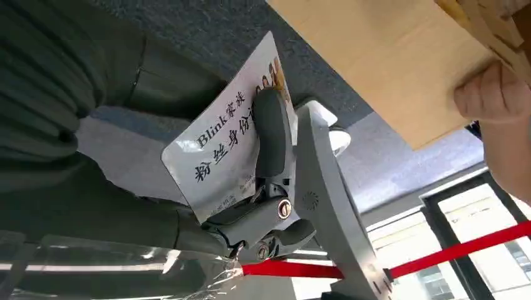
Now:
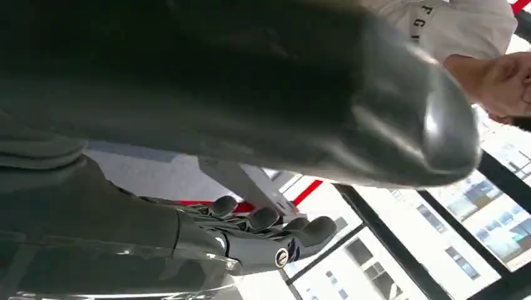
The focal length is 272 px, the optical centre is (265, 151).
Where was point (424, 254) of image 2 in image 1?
out of view
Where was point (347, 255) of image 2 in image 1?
out of view
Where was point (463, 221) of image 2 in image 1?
out of view
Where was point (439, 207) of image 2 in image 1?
out of view
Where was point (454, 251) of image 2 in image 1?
out of view
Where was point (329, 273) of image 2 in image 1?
out of view
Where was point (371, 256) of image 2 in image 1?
out of view
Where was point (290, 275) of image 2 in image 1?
out of view
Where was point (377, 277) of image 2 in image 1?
out of view
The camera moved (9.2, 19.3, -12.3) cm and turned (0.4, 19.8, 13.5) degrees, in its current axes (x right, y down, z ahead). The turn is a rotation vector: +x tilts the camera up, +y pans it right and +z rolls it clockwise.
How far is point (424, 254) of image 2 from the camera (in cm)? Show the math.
Same point in image 1: out of view, so can't triangulate
Estimated depth ≈ 269.3 cm
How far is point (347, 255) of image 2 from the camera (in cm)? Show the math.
Same point in image 1: out of view, so can't triangulate
Estimated depth ≈ 311.5 cm
